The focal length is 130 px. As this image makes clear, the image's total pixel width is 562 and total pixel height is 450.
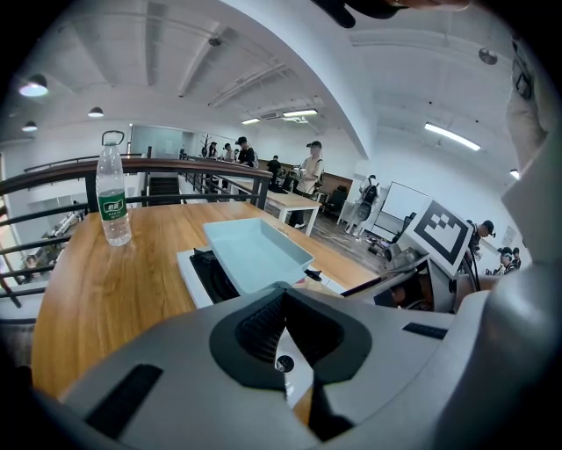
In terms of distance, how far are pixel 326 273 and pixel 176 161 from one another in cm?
96.1

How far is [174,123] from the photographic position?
3526 millimetres

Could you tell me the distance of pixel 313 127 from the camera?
3798mm

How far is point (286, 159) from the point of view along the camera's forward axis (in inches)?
204.09

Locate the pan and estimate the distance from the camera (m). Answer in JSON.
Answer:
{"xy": [254, 251], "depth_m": 0.285}

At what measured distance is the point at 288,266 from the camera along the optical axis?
264 millimetres

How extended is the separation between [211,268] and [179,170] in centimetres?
74.7

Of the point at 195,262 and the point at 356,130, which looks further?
the point at 356,130

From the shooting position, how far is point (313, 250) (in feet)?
1.85

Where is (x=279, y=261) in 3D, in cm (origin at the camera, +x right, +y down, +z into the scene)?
(-0.3, 7.9, 27.4)

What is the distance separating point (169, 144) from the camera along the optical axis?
412.2 centimetres

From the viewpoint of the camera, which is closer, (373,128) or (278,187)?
(278,187)

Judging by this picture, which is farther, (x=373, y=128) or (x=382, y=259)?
(x=373, y=128)

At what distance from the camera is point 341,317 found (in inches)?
2.43

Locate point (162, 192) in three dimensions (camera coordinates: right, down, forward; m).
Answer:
(-4.024, -1.077, 3.536)

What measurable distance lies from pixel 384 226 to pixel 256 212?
3.94 m

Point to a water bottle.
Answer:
(112,195)

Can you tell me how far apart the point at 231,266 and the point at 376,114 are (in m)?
4.43

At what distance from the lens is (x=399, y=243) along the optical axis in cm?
13.3
